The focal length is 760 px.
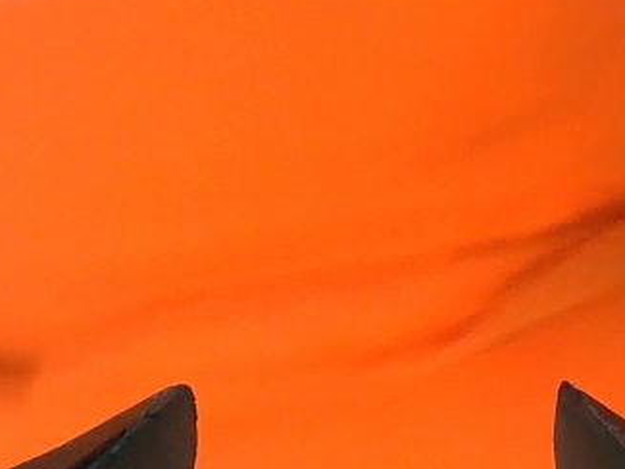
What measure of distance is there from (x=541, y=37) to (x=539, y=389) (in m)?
0.10

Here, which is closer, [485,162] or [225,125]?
[485,162]

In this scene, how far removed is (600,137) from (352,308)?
3.66 inches

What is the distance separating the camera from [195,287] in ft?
0.88

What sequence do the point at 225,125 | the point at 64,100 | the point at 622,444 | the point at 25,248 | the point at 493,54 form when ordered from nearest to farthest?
the point at 622,444 < the point at 493,54 < the point at 225,125 < the point at 64,100 < the point at 25,248

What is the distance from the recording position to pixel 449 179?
0.733 feet

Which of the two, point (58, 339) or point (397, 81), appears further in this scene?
point (58, 339)

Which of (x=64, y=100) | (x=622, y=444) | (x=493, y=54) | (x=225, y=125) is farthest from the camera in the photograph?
(x=64, y=100)

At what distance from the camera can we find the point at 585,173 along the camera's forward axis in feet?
0.68

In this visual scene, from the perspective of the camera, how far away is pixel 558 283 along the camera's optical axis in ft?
0.71

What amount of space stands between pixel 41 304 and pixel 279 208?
10.9 centimetres

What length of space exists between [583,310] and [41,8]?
7.87 inches

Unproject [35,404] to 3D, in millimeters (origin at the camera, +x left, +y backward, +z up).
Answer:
(110, -310, -69)

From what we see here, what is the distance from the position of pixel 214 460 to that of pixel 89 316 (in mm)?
71

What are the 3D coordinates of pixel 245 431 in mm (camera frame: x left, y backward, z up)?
(24, -273, -72)

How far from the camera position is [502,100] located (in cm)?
21.1

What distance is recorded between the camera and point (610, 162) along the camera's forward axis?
0.20 m

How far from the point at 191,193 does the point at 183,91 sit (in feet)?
0.11

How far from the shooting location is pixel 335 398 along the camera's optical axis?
0.26m

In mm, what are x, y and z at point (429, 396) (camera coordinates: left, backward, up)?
(-38, -241, -53)

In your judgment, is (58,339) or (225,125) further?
(58,339)

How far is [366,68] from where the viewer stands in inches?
8.81

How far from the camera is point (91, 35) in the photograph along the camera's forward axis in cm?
26.0
